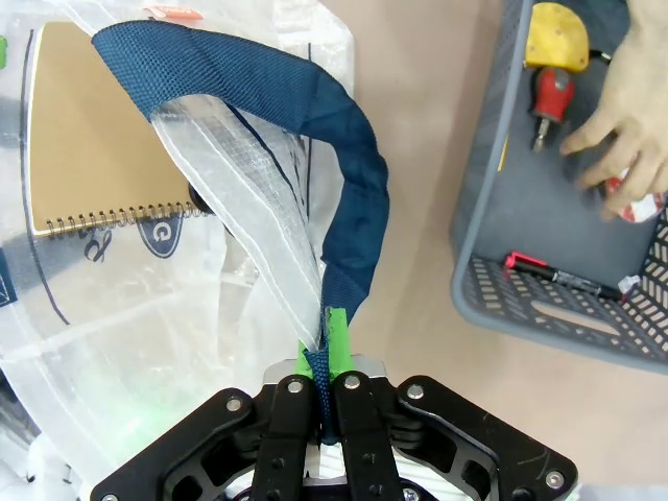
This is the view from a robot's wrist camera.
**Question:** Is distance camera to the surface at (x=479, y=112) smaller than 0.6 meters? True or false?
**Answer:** true

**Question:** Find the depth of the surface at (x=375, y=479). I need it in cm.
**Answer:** 6.7 centimeters

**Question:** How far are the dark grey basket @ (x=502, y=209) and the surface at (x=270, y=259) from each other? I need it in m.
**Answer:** 0.260 meters

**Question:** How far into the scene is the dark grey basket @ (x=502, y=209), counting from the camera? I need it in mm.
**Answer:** 311 millimeters

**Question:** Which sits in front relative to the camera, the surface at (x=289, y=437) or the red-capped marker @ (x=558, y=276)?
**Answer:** the surface at (x=289, y=437)

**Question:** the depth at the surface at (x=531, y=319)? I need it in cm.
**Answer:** 21.4 centimeters

